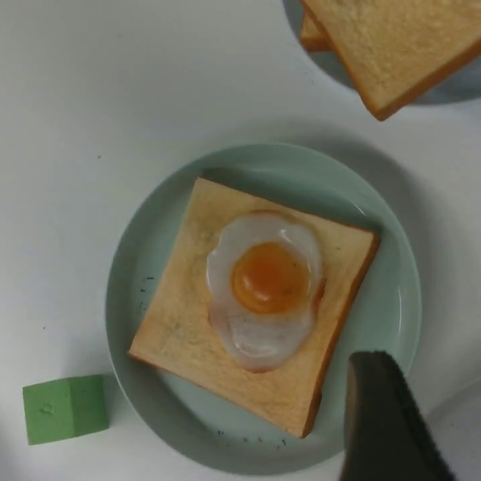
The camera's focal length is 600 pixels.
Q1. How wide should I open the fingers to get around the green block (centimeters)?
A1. Roughly 4.7 cm

